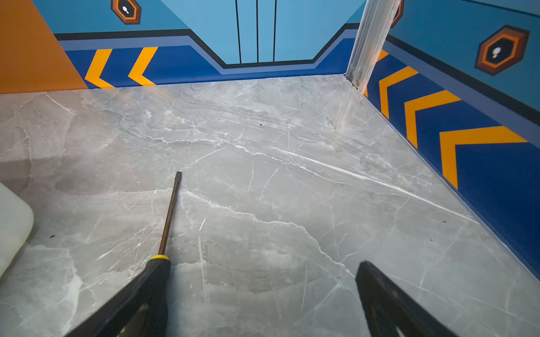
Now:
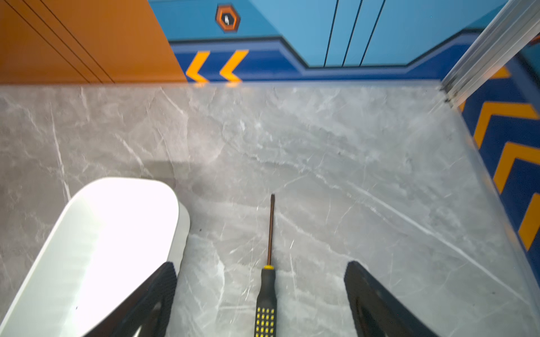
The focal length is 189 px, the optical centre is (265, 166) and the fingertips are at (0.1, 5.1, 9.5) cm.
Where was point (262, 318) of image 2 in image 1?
out of view
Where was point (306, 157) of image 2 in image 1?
[224, 132]
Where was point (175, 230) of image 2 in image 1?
out of view
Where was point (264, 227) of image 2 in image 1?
[163, 211]
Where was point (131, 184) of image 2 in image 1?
out of view
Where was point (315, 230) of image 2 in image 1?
[234, 200]
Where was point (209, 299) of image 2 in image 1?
out of view
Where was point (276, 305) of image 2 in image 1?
[167, 322]
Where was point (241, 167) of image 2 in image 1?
[139, 151]
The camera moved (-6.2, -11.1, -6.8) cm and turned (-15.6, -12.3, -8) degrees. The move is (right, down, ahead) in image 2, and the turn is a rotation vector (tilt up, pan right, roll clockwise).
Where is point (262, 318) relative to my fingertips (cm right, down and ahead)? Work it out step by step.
Same point in image 1: out of view, so can't triangulate
Depth by eye ≈ 22.1 cm
Right of the camera ≈ -0.4 cm
Down from the camera ≈ 16.6 cm
Offset = (right, down, depth) - fingertips = (-0.4, 16.6, 22.1) - (0.1, 5.1, 9.5) = (-0.5, 11.5, 12.6) cm
Between the fingers? no
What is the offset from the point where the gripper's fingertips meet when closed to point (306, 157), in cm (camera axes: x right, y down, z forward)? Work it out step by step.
Same point in image 1: (224, 132)
Lens distortion: small
Corrected for the turn = (224, 132) rotated by (15.6, 12.3, 8) degrees = (273, 73)
Parallax in y = 73 - 157 = -84 px
Pixels from centre = 73 - 166 = -93 px
Depth = (focal length * move down - pixels from centre * move ahead) / parallax = (189 * (-11.1) - (-93) * (-6.8)) / (-84) = (-2097.9 - 632.4) / (-84) = -2730.3 / (-84) = 32.5 cm
Right of the camera = (x - centre x) * depth / focal length = (306 - 265) * 32.5 / 189 = 7.1 cm
Down from the camera = (y - centre y) * depth / focal length = (157 - 166) * 32.5 / 189 = -1.5 cm
Offset = (right, down, depth) - fingertips = (7.1, -1.5, 32.5) - (0.1, 5.1, 9.5) = (7.0, -6.6, 23.0) cm
Between the fingers? no
